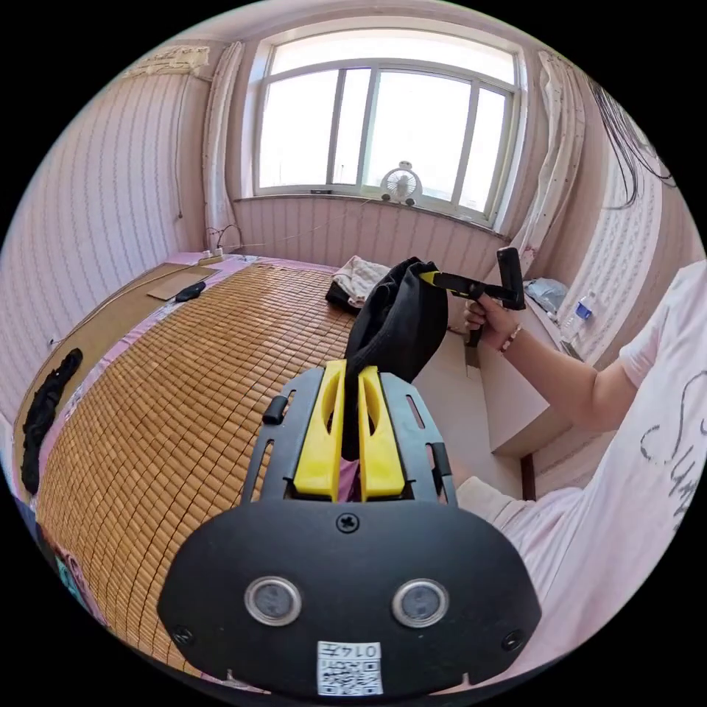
1. camera to the spot at (199, 343) distance pls
Give it in cm. Digits only.
53.0
2. How far is the spot at (279, 378) from where the picture was taken in cm? Digits only.
47.4
3. I need to know which of the spot at (379, 392) and the spot at (317, 346) is farther from the camera.
spot at (317, 346)
